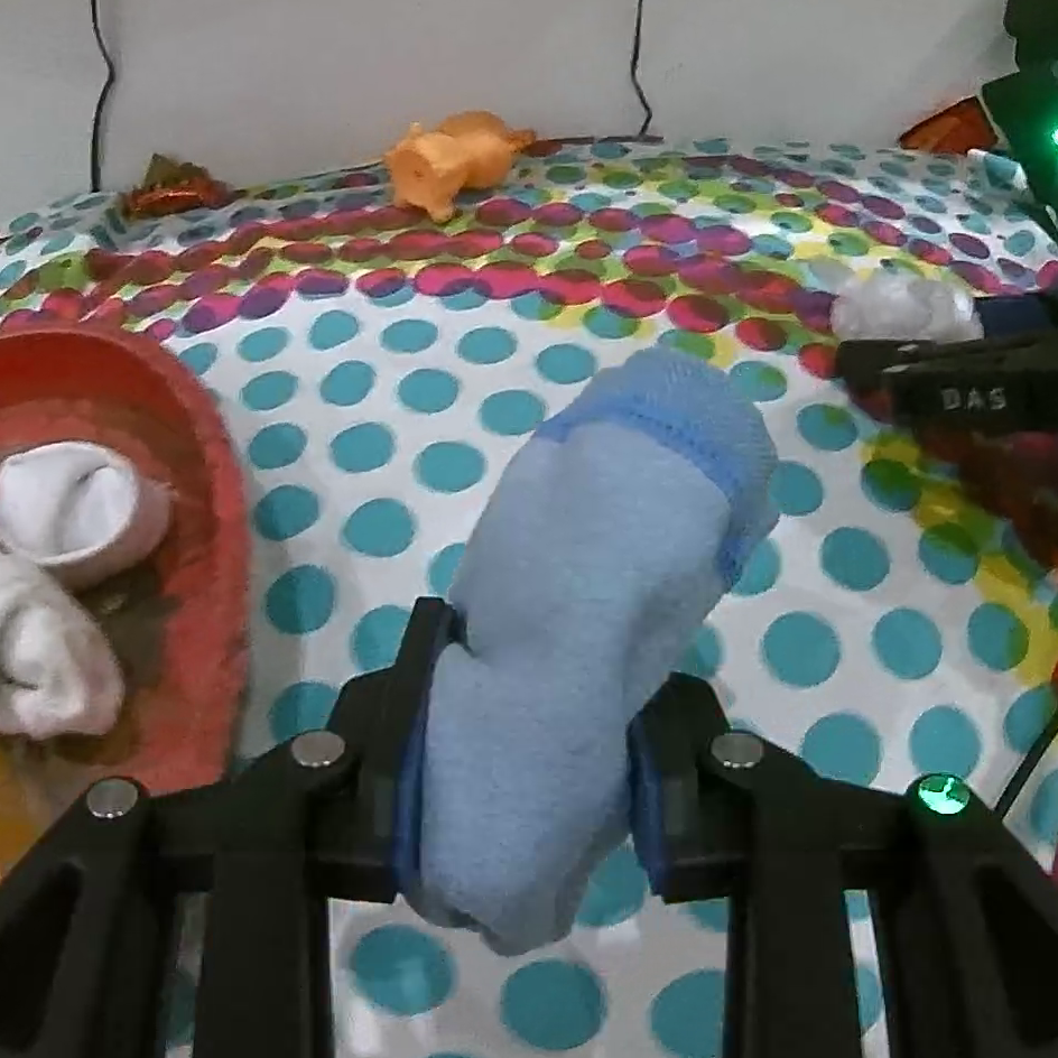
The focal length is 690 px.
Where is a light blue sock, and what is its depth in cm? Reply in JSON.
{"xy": [632, 511], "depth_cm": 9.4}
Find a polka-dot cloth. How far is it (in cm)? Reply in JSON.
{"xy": [377, 354], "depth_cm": 28.2}
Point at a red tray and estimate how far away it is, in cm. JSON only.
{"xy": [109, 395], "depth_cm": 26.0}
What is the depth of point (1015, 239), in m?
0.335
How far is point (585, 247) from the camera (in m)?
0.335
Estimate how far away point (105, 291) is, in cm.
33.4
